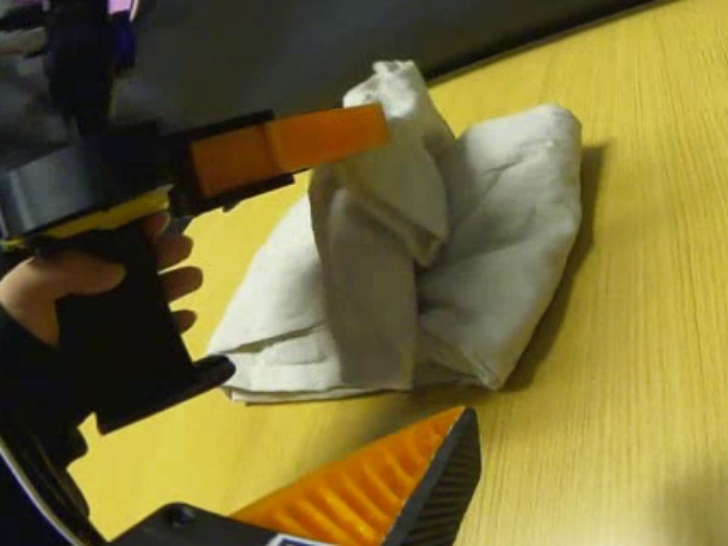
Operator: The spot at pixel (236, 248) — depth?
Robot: 0.721 m
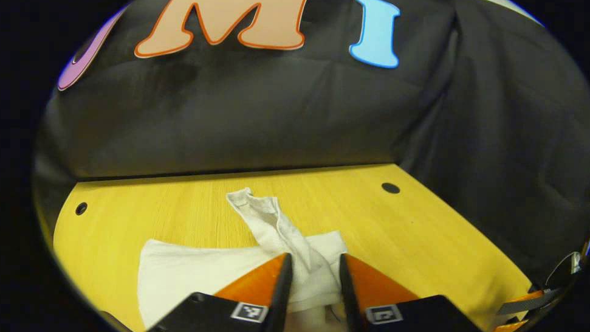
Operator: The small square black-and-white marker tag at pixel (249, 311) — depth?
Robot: 0.061 m
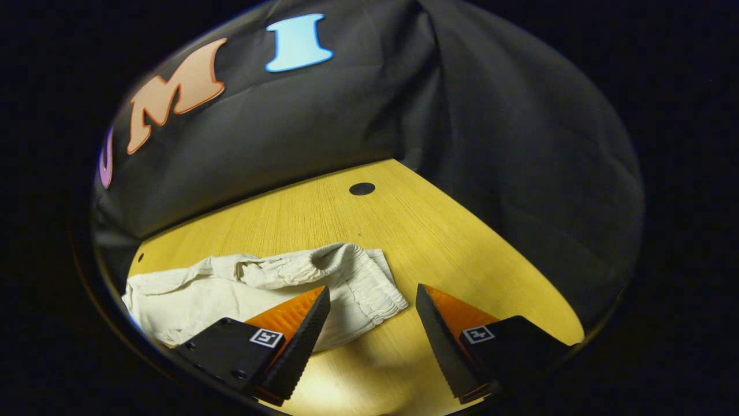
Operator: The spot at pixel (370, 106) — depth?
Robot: 0.414 m
